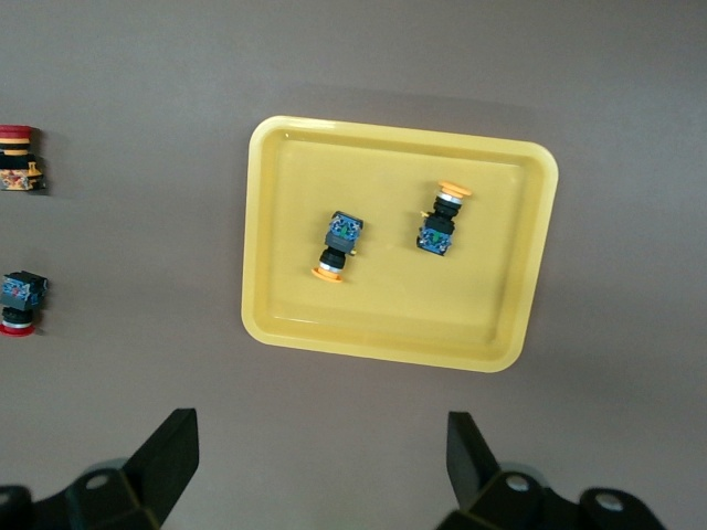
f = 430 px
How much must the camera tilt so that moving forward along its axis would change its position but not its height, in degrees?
About 76 deg.
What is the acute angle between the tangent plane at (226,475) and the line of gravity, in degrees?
About 90 deg.
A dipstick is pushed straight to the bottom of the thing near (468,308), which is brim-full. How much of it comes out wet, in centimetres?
About 2.9 cm.
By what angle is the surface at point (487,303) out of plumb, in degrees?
About 89 deg.
